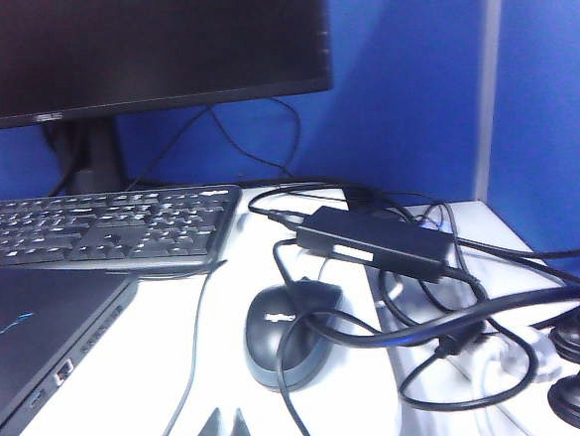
Query: what sideways move puts the gripper in line with the black mouse located at (273, 312)?
Result: right by 0.9 centimeters
Query: Looking at the image, how far left or right of the fingertips is the keyboard located at (165, 228)?
A) right by 10.3 centimeters B) left by 10.3 centimeters
Result: B)
Query: Along the tool's pointing axis, how far past the tip is the black mouse located at (273, 312)?
A) 15.5 centimeters B) 10.7 centimeters
Result: A)
Query: Tool tip moves 21 centimeters along its heading. Still short of the keyboard located at (165, 228) afterwards?
A) Yes B) No
Result: A)
